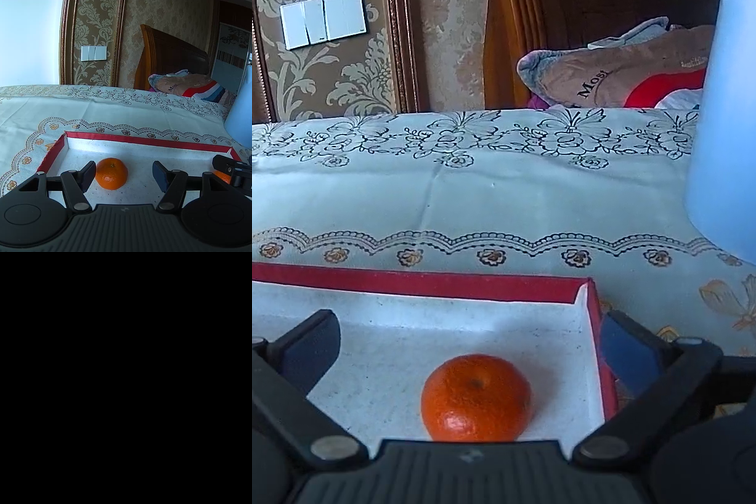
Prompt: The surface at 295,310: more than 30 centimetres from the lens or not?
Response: No.

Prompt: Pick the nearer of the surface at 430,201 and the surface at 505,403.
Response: The surface at 505,403.

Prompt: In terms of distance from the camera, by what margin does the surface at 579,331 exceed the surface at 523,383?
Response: Roughly 3.9 centimetres.

